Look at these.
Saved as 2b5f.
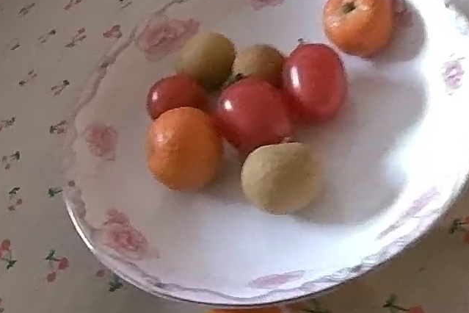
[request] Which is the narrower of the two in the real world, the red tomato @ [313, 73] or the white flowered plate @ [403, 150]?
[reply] The red tomato.
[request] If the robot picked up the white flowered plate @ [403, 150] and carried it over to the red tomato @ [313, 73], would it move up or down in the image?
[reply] Up.
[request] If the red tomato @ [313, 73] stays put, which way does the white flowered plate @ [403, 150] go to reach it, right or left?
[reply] Left.
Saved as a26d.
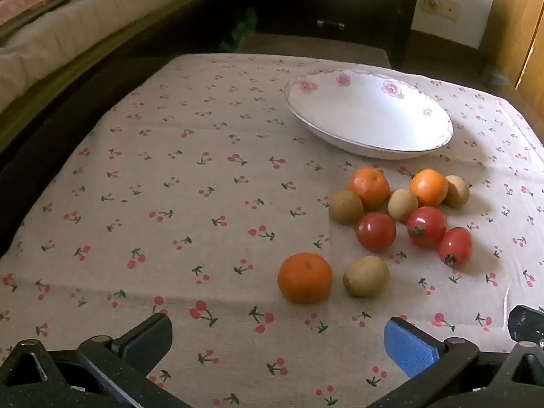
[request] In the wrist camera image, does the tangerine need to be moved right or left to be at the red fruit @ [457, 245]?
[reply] Right.
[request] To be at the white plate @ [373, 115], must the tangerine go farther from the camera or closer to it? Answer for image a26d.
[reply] Farther.
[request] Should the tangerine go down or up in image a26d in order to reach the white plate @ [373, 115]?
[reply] Up.
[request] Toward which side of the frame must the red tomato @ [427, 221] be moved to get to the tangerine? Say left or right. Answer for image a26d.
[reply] Left.
